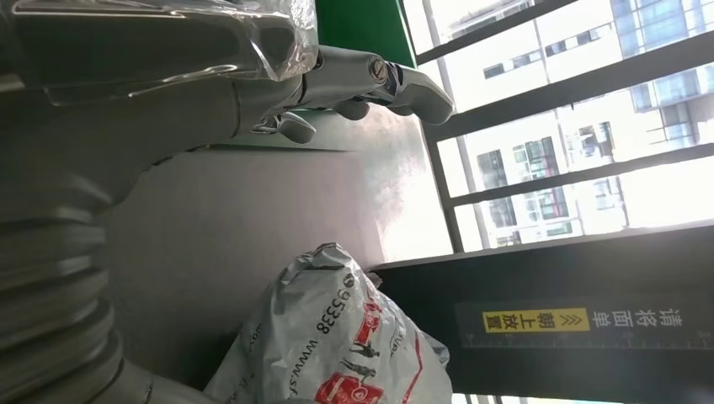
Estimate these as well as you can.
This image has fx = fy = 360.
1. What is the depth value of the surface at [454, 372]? Use mm. No need to be exact.
396 mm
